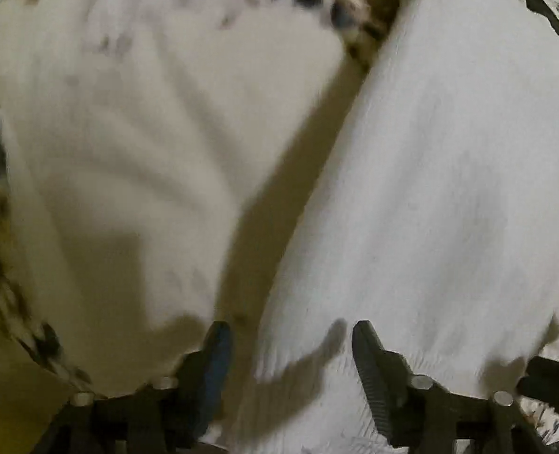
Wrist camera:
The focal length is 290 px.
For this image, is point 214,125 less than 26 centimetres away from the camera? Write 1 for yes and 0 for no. 1
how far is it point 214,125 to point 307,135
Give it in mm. ~45 millimetres
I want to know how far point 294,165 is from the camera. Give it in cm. ~13.6 centimetres
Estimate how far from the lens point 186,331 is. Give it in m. ~0.132 metres
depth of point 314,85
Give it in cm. ~13.0 centimetres
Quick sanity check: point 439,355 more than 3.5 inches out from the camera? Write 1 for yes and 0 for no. 1
